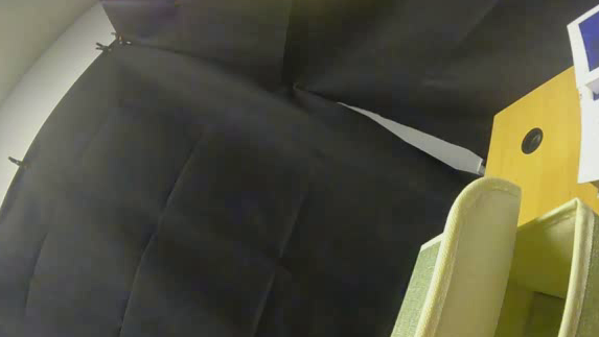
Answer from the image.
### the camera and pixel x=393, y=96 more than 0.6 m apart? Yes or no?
yes

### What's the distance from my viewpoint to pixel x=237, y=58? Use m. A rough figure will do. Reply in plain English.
1.06 m from the camera.

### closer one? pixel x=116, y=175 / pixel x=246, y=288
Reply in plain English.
Pixel x=246, y=288 is nearer.

